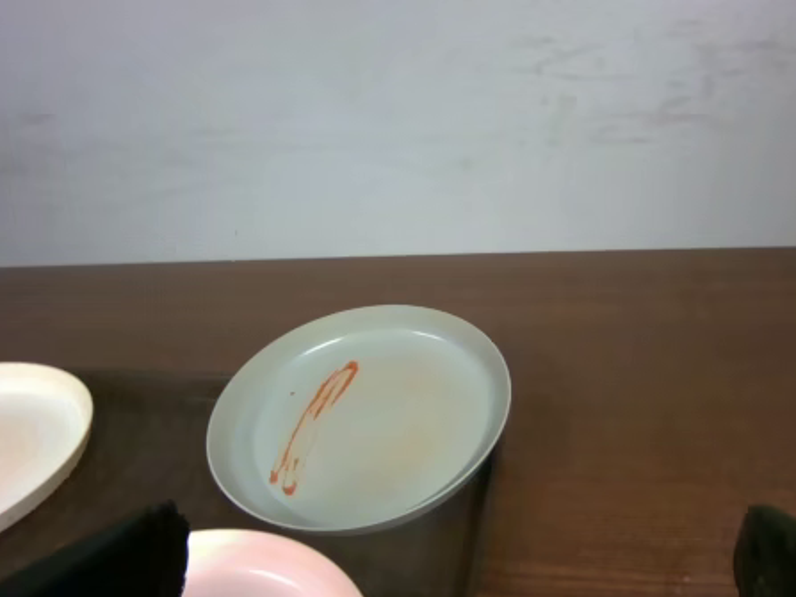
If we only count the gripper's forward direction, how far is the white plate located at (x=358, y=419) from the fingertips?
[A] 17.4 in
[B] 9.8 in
B
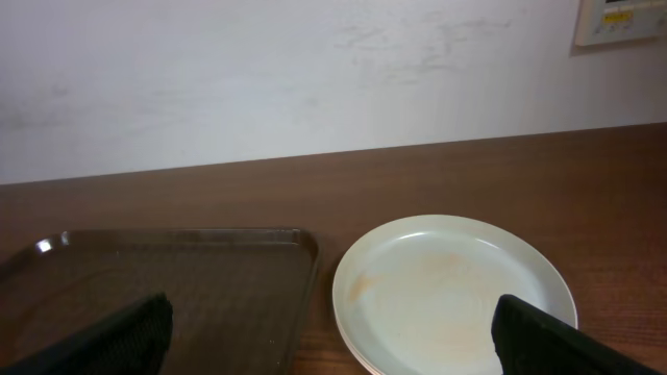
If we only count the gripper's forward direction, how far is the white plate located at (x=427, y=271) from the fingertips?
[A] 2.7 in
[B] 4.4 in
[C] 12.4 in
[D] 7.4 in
D
